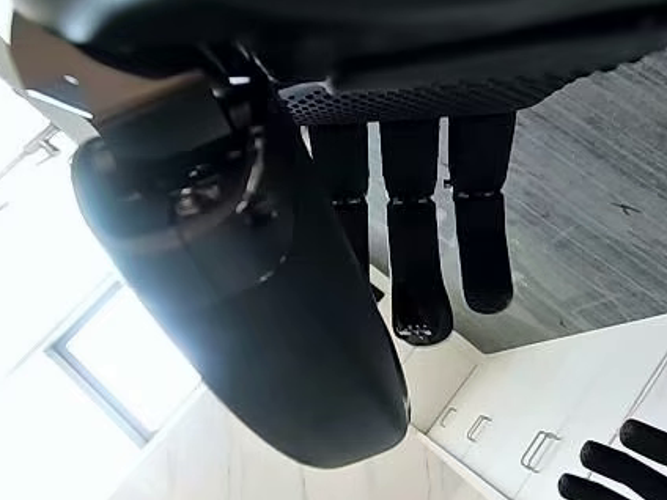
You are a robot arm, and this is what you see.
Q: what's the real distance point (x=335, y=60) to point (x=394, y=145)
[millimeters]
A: About 85 millimeters
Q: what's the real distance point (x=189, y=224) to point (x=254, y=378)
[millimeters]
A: About 28 millimeters
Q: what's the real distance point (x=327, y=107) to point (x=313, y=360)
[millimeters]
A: About 59 millimeters
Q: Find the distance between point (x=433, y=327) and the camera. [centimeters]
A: About 14.3 centimeters
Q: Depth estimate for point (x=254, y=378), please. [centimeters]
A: About 7.6 centimeters
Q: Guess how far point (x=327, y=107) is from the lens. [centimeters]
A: About 10.8 centimeters
